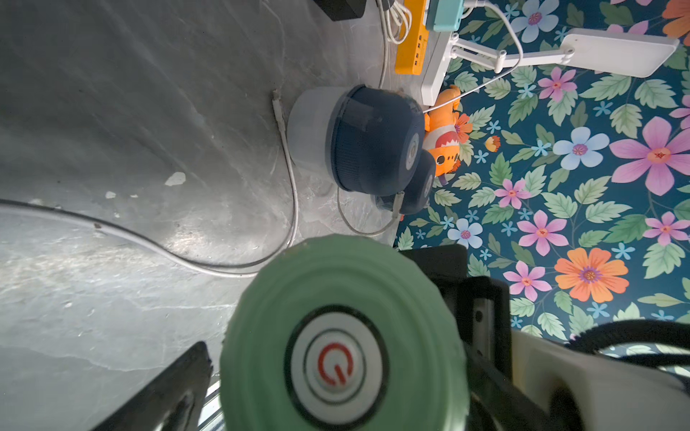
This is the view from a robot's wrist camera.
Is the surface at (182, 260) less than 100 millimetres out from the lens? No.
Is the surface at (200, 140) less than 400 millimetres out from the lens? Yes.
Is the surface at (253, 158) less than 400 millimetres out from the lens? Yes.
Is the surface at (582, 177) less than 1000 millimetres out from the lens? Yes.
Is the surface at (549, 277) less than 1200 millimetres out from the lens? Yes.
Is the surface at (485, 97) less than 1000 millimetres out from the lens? Yes.
